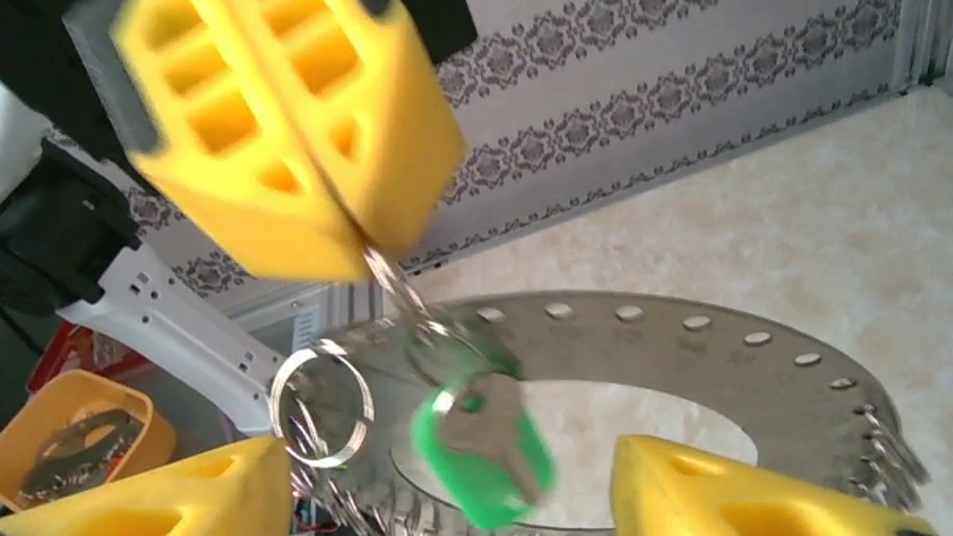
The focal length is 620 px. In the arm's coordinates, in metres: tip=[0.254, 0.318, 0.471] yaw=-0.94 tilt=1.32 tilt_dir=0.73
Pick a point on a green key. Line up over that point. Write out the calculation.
Green key: pixel (477, 439)
Where the gripper would land: (491, 520)
Offset right in the picture ≈ 0.001 m
Offset up in the picture ≈ 0.009 m
Picture right, in the arm's axes = (cos(yaw), sin(yaw)) = (cos(-0.94), sin(-0.94)) = (0.590, -0.808)
Picture up, in the arm's axes = (-sin(yaw), cos(yaw)) = (0.808, 0.590)
Move = offset right × picture right + offset up × picture up = 0.001 × (0.590, -0.808) + 0.009 × (0.808, 0.590) = (0.008, 0.005) m
Goal = tip + move = (0.254, 0.318) + (0.008, 0.005) = (0.262, 0.323) m
Distance to move = √(0.008² + 0.005²) = 0.009 m
Already lined up (within 0.02 m)? 0.009 < 0.02, so yes
